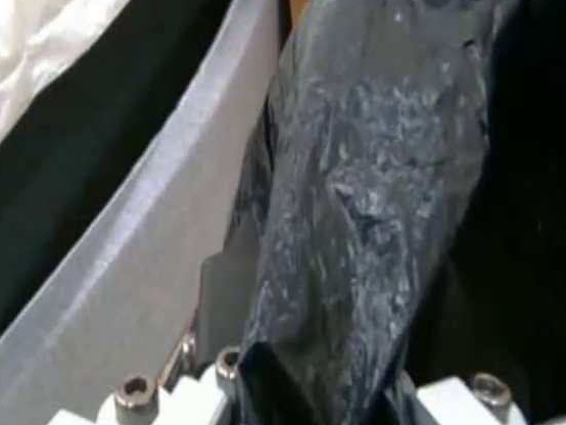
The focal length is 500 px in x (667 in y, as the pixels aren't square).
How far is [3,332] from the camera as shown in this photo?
0.44 metres

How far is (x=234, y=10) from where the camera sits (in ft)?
2.53

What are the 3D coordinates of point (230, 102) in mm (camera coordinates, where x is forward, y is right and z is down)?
(686, -74, -113)

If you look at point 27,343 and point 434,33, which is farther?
point 27,343

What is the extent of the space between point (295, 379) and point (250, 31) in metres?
0.70

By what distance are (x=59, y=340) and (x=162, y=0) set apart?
331 millimetres

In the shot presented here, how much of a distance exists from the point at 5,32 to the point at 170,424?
348 mm

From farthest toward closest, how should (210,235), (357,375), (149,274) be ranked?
(210,235)
(149,274)
(357,375)

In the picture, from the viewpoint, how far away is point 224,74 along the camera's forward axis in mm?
680

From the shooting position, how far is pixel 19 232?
43.7 centimetres

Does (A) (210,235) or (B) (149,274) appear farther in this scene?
(A) (210,235)

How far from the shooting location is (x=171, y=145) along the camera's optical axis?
592 millimetres

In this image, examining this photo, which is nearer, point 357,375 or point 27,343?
point 357,375

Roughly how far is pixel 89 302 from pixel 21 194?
0.337 feet

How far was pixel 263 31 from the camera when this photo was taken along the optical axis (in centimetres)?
80.7

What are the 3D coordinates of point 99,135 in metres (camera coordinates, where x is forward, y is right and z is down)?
(0.518, -0.197, -0.062)

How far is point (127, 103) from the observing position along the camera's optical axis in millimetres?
552

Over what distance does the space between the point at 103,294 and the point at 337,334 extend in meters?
0.45

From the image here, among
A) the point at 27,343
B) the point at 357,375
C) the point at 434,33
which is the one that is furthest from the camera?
the point at 27,343

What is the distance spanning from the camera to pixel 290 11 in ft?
3.16

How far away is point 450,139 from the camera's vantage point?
0.11 meters

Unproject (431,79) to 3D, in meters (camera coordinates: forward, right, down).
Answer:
(0.111, 0.031, -0.021)

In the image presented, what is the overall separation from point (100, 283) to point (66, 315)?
0.138 feet
